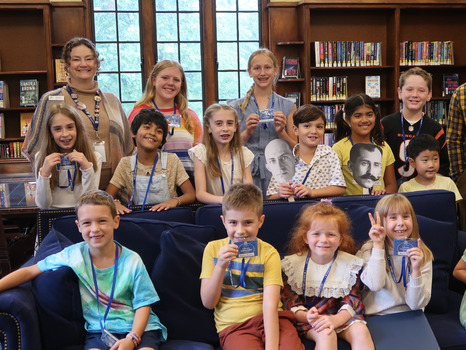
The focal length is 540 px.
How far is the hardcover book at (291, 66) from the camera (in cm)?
573.4
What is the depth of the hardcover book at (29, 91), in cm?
556.6
